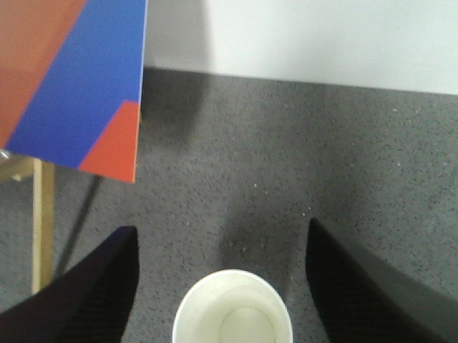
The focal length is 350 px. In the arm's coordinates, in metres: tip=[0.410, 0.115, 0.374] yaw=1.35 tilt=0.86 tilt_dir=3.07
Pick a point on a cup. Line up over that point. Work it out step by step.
Cup: at (233, 314)
Going straight down, the gripper lands at: (259, 299)
Offset right in the image ≈ -0.031 m
Offset up in the image ≈ -0.011 m
Image right, in the arm's axes = (cos(yaw), sin(yaw)) = (cos(1.35), sin(1.35)) = (0.219, 0.976)
Image up, in the arm's axes = (-sin(yaw), cos(yaw)) = (-0.976, 0.219)
Move = offset right × image right + offset up × image up = -0.031 × (0.219, 0.976) + (-0.011) × (-0.976, 0.219) = (0.004, -0.033) m
Target = tip + move = (0.410, 0.115) + (0.004, -0.033) = (0.414, 0.082) m
Length of the move = √(0.004² + (-0.033)²) = 0.033 m
Lined up to begin with (within 0.02 m)? 0.033 ≥ 0.02, so no
